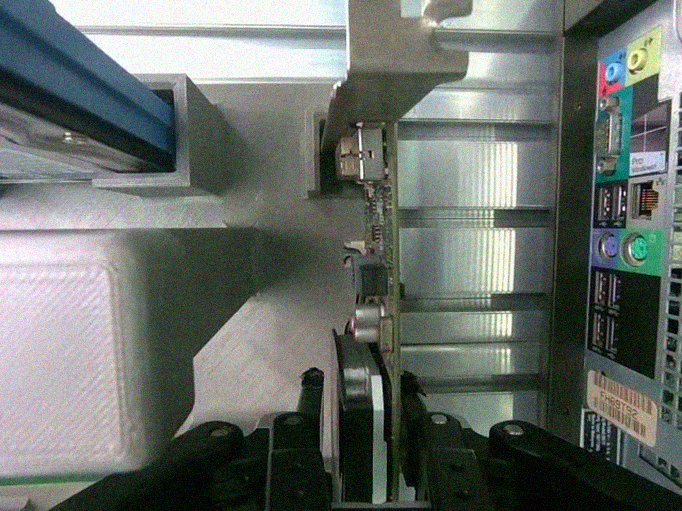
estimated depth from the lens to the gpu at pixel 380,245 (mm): 123
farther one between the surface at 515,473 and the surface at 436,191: surface at 436,191
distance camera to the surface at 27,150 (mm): 105
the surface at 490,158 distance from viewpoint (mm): 192
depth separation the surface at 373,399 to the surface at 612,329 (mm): 54
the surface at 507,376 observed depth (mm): 201
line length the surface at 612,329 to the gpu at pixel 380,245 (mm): 112
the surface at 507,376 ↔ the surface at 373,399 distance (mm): 115
